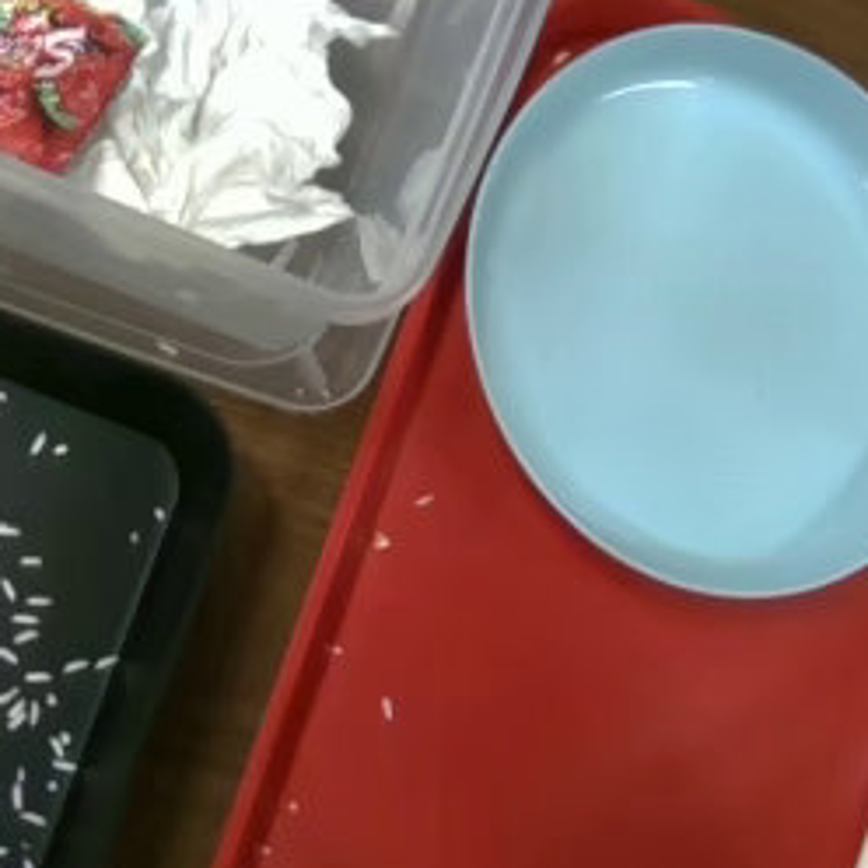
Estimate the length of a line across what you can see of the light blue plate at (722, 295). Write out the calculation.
Real size ≈ 18.7 cm
Opposite edges: (724, 29), (724, 593)
Apparent size = 593 - 29 = 564 px
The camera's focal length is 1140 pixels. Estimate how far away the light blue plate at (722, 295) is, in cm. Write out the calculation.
Distance from the camera = focal length * real size / apparent size = 1140 * 18.7 / 564 = 37.8 cm
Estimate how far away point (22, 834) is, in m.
0.301
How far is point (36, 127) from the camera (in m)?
0.301
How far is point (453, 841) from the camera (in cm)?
33.5
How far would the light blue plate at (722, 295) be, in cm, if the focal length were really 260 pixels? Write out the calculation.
Distance from the camera = focal length * real size / apparent size = 260 * 18.7 / 564 = 8.6 cm
